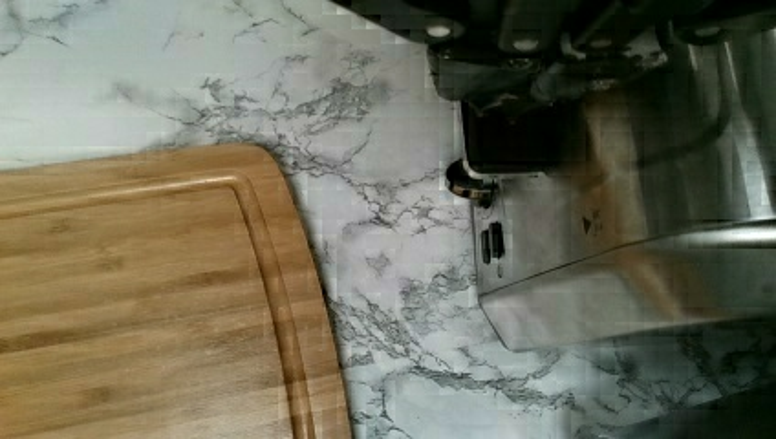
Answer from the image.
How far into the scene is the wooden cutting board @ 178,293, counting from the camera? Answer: 26.8 cm
